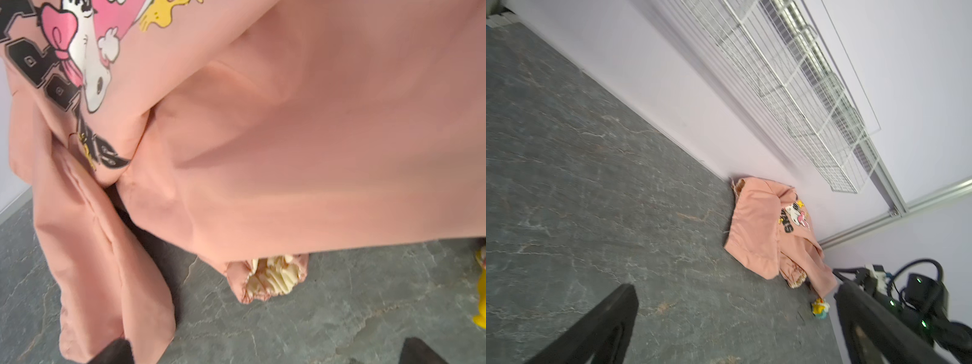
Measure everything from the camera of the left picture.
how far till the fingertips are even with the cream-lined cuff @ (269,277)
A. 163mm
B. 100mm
B
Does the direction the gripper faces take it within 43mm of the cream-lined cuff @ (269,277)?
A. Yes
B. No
B
